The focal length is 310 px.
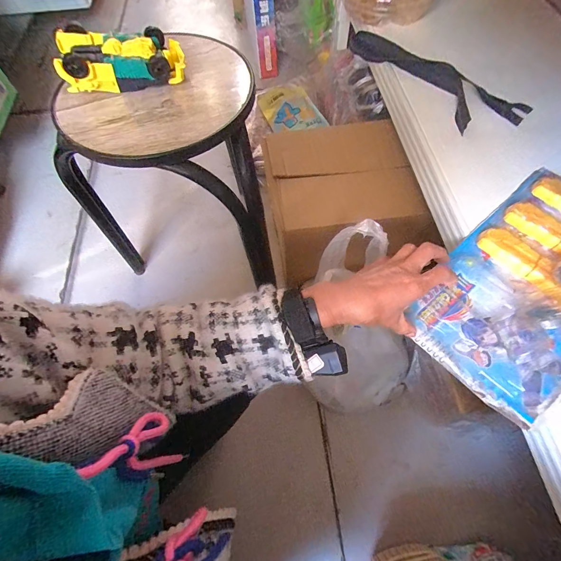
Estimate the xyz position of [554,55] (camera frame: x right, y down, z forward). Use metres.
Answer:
(0.534, -0.439, 0.604)

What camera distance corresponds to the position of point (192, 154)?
39.2 cm

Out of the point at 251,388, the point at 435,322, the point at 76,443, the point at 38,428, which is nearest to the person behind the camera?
the point at 38,428

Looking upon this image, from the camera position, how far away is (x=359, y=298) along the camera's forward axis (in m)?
0.319

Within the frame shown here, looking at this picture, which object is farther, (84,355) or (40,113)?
(40,113)

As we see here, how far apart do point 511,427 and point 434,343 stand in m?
0.383

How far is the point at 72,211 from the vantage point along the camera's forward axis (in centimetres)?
86.0

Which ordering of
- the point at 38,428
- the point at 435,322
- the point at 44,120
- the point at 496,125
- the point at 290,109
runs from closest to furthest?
the point at 38,428
the point at 435,322
the point at 496,125
the point at 290,109
the point at 44,120

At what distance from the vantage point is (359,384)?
0.573m

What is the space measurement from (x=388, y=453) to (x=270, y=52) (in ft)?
4.099

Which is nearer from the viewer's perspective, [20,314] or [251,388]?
[20,314]

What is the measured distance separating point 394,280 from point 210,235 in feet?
2.008

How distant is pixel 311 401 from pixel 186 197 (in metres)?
0.663

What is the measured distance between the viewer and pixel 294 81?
0.931 metres

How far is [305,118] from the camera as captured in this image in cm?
84.8

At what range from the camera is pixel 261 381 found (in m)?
0.345

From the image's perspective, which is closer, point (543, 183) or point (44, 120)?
point (543, 183)

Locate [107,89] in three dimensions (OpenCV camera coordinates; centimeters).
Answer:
(-23.6, -25.9, 42.0)

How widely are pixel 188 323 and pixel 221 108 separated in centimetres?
29.2

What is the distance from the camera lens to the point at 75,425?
20.6cm

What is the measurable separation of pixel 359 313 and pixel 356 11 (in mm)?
665

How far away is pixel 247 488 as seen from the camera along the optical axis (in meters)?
0.601

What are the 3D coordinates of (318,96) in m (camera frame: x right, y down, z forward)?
(0.114, -0.559, 0.938)
